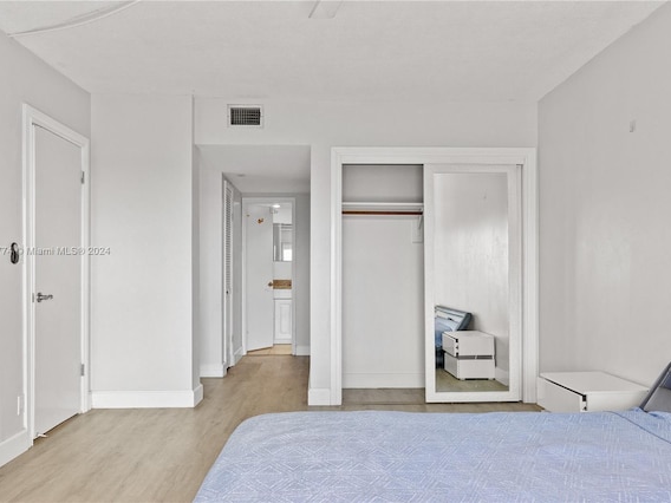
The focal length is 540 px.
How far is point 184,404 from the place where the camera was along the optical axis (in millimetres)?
4487

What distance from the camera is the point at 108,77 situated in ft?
13.5

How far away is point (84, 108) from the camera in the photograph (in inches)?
172

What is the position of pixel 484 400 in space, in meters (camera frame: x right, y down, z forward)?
(1.28, 1.28, 4.63)

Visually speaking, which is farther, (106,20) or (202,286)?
(202,286)

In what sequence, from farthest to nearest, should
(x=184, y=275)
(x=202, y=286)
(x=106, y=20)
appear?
(x=202, y=286) > (x=184, y=275) > (x=106, y=20)

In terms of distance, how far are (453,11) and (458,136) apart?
1769 mm

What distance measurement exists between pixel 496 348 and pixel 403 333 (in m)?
0.92

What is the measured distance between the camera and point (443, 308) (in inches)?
182

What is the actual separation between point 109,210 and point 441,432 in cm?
344

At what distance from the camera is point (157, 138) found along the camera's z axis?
4527 mm

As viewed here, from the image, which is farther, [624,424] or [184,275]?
[184,275]

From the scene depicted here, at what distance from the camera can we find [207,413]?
4.30m

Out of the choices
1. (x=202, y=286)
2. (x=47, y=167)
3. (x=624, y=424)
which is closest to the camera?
(x=624, y=424)

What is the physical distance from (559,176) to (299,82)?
2141 mm

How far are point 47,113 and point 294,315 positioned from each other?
4043 millimetres

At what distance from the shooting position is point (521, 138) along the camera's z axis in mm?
4680

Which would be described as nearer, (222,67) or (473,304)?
(222,67)

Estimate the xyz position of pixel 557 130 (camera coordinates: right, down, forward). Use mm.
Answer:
(1739, -951, 4250)

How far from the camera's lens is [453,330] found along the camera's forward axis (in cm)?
461

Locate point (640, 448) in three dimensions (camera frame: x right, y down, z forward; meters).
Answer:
(1.14, 0.74, 2.03)

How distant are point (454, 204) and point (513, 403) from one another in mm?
1763

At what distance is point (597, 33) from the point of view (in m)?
3.28
